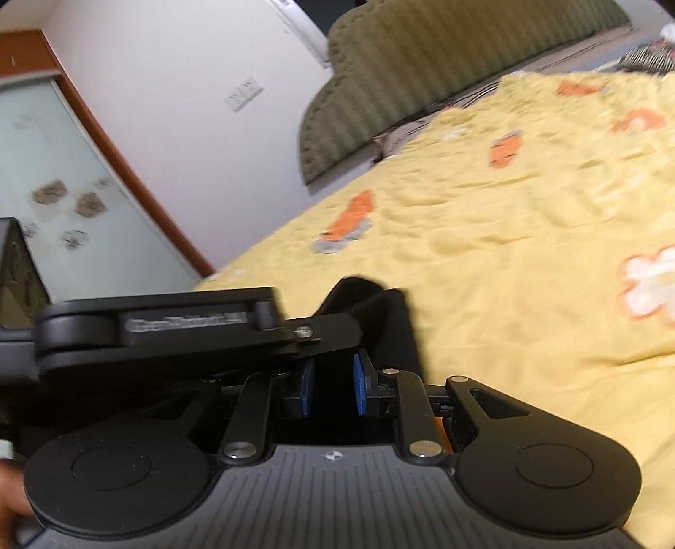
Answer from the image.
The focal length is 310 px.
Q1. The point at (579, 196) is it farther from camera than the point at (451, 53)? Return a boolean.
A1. False

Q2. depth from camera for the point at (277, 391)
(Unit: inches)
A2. Around 3.5 inches.

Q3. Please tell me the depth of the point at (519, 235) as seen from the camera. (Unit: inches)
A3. It's 8.3 inches away.

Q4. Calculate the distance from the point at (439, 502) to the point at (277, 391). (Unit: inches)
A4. Roughly 2.3 inches in a straight line.

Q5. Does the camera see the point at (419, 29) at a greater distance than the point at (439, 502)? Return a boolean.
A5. True

